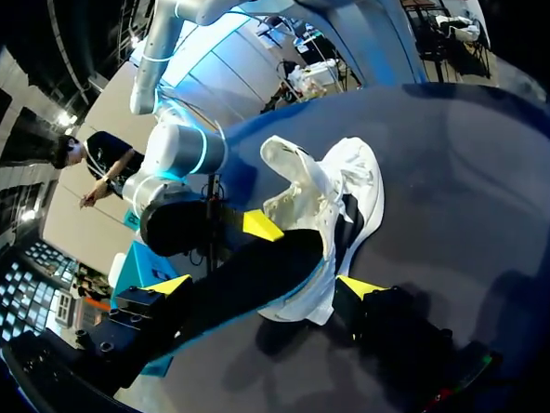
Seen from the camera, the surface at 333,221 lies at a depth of 20 centimeters.
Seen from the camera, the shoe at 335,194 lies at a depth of 21 centimeters.
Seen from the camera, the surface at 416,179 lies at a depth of 24 centimeters.
